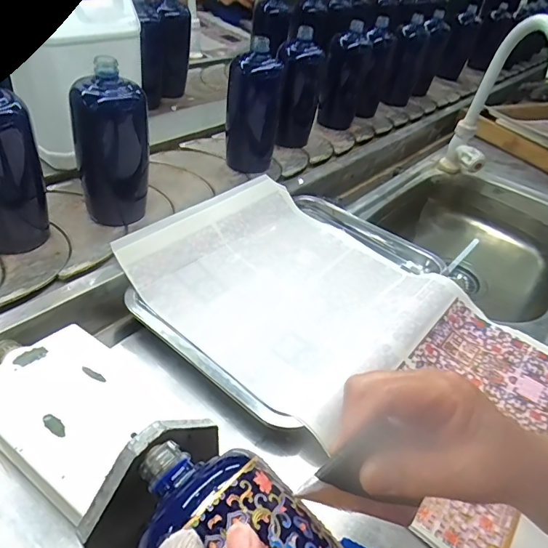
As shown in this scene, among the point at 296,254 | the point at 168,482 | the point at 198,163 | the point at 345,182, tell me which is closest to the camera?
the point at 168,482

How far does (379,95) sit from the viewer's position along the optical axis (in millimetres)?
1060

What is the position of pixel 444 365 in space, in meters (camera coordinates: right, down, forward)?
(0.182, 0.098, 0.474)

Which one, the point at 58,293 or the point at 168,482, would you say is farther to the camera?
the point at 58,293

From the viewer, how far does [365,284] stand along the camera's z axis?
554 mm

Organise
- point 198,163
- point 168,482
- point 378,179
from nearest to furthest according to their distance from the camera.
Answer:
point 168,482
point 198,163
point 378,179

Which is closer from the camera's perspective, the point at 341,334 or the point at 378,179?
the point at 341,334

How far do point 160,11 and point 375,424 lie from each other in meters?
0.876

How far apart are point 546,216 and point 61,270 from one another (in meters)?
0.818

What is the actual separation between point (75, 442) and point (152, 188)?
409 millimetres

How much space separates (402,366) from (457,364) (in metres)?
0.069

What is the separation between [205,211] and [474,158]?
1.782 ft

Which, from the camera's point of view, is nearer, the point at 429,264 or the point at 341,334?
the point at 341,334

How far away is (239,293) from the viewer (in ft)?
1.727

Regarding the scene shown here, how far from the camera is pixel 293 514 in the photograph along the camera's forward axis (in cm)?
22.0

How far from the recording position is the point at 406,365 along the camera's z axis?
453 mm

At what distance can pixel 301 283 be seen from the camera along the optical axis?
551 mm

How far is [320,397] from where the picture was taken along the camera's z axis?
0.407 meters

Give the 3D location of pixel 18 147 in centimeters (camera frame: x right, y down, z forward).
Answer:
(-26.1, -13.0, 45.5)

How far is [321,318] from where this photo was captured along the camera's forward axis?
50.1 cm

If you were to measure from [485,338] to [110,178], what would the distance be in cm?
48.3

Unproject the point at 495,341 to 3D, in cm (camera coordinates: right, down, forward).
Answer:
(25.2, 7.6, 50.5)

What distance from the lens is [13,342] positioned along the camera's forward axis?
42.0 centimetres
